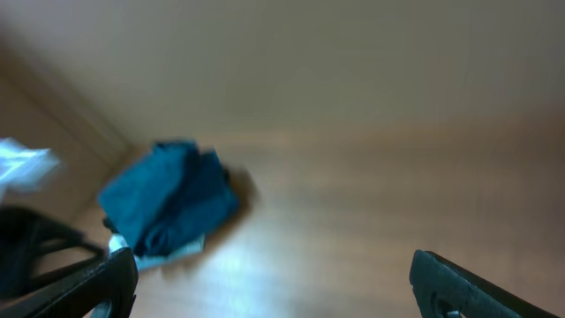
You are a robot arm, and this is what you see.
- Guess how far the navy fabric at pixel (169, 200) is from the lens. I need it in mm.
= 588
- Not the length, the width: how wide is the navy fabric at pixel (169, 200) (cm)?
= 24.8
